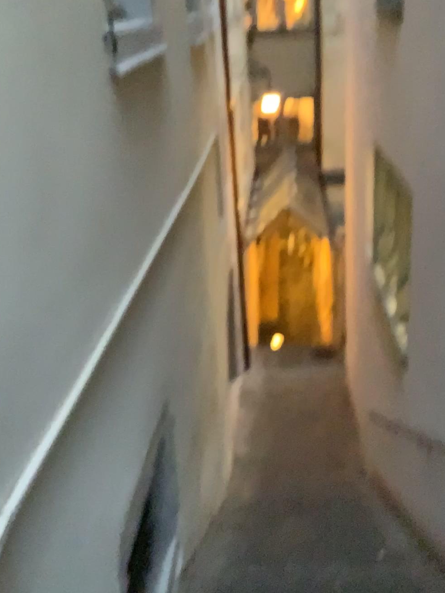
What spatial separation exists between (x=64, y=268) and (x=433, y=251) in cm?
265

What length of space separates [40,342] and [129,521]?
4.85 ft

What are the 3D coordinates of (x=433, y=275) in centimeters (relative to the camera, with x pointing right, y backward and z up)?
(129, -431, 13)

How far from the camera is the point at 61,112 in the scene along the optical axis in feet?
7.70

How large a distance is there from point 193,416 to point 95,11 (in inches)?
109

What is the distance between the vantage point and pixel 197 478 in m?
5.03

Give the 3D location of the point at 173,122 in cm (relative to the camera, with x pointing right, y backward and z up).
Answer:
(-31, -448, 108)

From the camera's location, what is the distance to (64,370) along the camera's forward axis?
92.4 inches

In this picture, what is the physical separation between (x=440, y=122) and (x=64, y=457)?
2.84 meters

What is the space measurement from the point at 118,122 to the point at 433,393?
249cm

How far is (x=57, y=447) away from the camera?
2255mm

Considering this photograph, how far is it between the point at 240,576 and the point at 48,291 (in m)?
2.86

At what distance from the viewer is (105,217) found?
9.57 ft

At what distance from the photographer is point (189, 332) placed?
4786 millimetres

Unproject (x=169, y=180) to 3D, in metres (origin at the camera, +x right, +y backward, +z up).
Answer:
(-0.31, -4.27, 0.69)

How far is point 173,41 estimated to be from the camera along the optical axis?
473 centimetres

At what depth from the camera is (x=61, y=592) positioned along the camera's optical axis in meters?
2.24

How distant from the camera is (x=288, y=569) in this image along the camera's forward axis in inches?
176
